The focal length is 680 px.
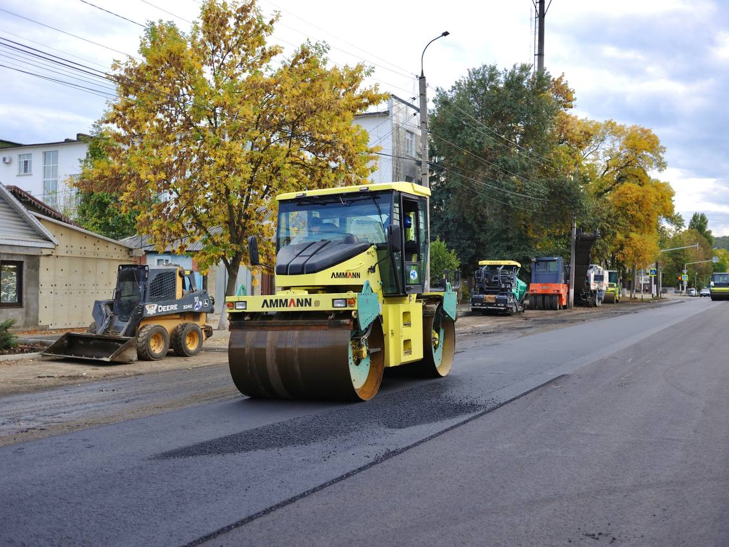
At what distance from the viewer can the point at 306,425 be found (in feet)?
25.1

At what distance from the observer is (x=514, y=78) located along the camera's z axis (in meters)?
42.5

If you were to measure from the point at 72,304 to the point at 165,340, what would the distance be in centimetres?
863

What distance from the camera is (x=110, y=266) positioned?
77.7 ft

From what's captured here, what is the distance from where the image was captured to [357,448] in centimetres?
662

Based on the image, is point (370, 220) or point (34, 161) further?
point (34, 161)

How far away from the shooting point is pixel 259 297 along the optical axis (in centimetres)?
895

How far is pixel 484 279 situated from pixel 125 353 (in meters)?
23.8

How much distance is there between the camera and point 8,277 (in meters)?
20.3

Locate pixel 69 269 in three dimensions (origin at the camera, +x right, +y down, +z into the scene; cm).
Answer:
(-963, -15, 2205)

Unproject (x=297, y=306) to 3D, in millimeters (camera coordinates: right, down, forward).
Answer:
(-873, 424, 8812)

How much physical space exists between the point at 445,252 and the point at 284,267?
24529 millimetres

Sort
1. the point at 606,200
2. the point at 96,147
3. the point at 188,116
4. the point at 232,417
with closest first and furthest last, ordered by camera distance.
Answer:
the point at 232,417, the point at 188,116, the point at 96,147, the point at 606,200

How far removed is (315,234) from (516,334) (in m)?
13.3

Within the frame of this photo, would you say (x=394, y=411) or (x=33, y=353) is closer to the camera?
(x=394, y=411)

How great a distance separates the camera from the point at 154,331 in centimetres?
1481

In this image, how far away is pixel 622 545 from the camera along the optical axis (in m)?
4.29

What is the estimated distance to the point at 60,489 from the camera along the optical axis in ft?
17.4

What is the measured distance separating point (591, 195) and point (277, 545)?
156 feet

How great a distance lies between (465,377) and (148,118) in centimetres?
1301

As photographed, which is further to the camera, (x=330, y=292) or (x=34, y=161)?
(x=34, y=161)

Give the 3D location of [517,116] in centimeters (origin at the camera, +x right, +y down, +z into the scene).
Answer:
(941, -965, 4224)

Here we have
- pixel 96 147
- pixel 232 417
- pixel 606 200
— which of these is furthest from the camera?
pixel 606 200
